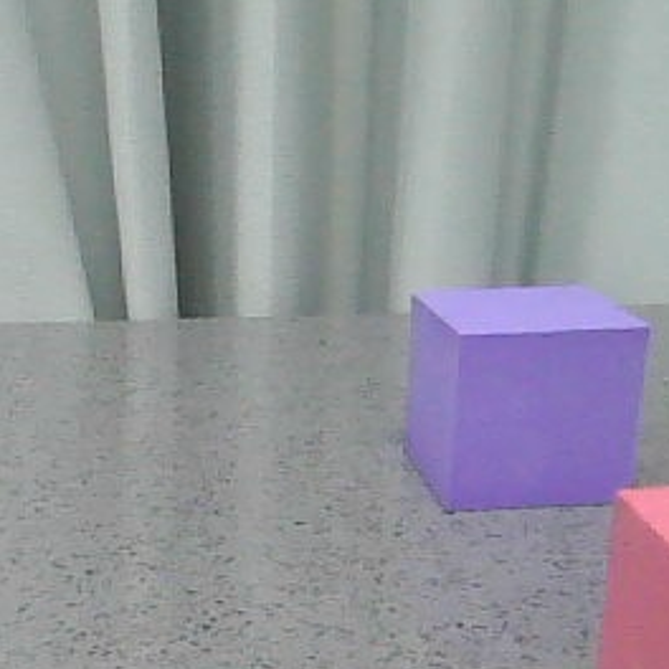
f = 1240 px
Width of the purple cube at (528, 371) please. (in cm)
Somewhere near 7.7 centimetres.
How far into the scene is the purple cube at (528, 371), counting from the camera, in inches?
It's 15.2 inches away.
